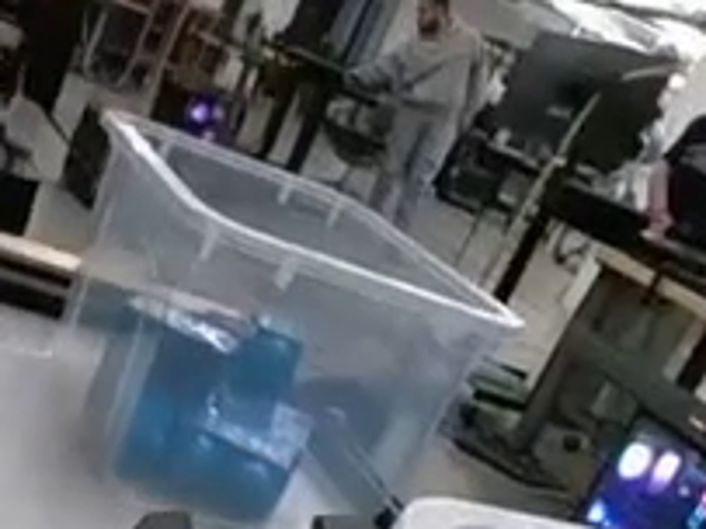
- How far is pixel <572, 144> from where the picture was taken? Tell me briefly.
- Depth: 3.88 meters.
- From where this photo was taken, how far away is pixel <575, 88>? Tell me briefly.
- The depth is 3.95 meters.
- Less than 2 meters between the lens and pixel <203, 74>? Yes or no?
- no
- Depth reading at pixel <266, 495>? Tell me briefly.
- That's 0.58 meters.
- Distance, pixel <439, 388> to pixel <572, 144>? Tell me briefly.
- Looks like 3.38 meters.
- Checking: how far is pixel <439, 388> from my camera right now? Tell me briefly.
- Depth: 0.59 meters.
